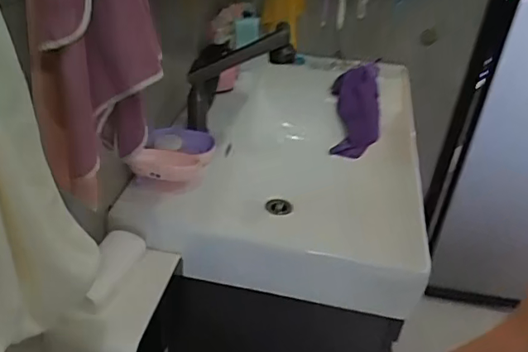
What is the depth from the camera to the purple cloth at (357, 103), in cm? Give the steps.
Opposite edges: (356, 66), (354, 159)
True span across the view ≈ 24.0 cm
Apparent span = √((356 - 354)² + (159 - 66)²) = 93 px
Focal length ≈ 530 px
Depth = focal length × true span / apparent span = 530 × 24.0 / 93 = 136.8 cm
